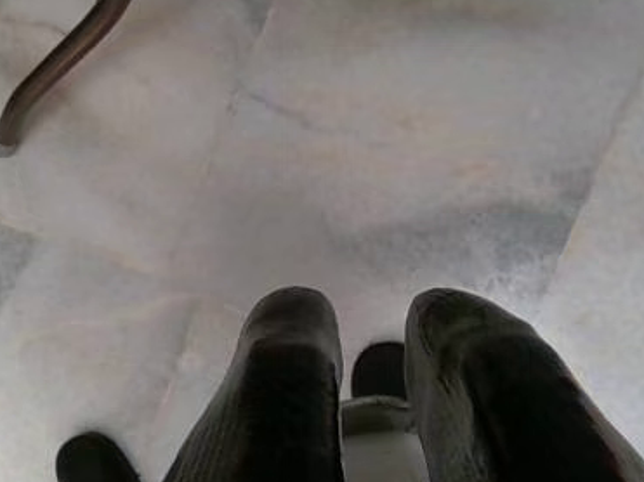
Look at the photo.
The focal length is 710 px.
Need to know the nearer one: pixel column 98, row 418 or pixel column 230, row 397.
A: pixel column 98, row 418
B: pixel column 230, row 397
B
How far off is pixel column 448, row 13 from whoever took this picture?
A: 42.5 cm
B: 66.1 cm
B
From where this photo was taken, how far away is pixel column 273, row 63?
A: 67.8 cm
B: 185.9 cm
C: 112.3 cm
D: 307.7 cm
A
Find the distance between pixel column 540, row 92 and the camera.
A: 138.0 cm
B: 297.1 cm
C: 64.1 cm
C
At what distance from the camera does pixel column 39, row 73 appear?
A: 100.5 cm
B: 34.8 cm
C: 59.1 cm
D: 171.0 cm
C
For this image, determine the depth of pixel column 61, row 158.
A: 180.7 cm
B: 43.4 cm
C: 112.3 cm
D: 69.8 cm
D
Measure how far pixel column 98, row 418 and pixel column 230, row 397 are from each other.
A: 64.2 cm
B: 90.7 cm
A
